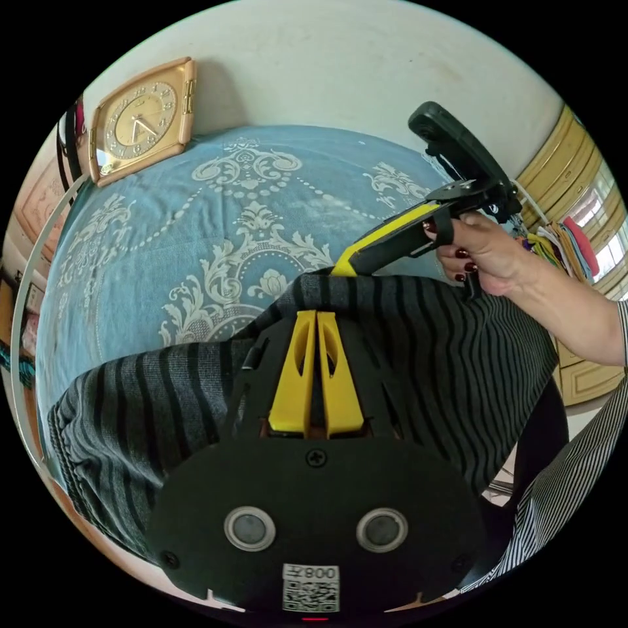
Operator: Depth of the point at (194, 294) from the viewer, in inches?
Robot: about 7.9 in
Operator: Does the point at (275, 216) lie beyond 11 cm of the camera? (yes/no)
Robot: yes
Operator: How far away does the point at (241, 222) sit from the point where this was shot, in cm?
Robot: about 24.9 cm
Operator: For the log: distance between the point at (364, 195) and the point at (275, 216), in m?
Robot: about 0.203 m
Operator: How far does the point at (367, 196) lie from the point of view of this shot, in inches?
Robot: about 13.0 in
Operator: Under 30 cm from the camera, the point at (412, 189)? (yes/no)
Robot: no
